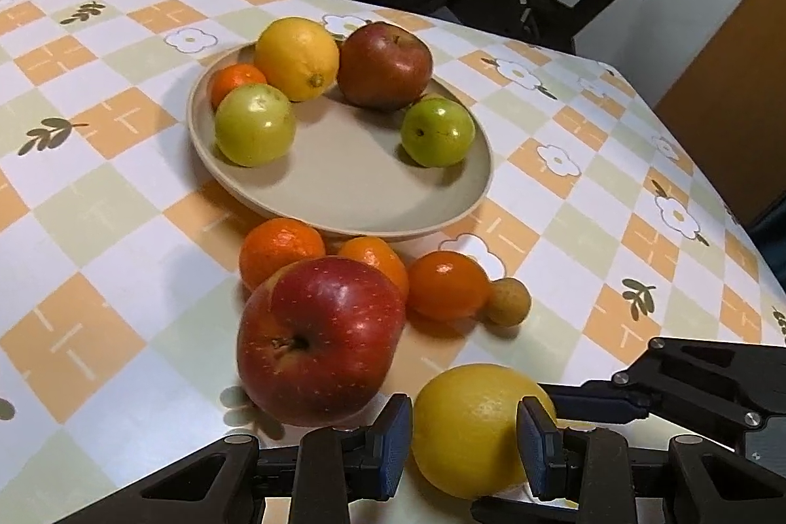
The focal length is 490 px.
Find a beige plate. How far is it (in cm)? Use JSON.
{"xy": [346, 178], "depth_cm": 28.1}
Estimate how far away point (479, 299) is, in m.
0.25
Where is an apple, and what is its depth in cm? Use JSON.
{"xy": [321, 328], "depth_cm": 15.9}
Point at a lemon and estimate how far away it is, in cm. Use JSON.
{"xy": [463, 447], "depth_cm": 17.5}
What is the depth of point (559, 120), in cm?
45.1
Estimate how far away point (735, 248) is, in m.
0.47
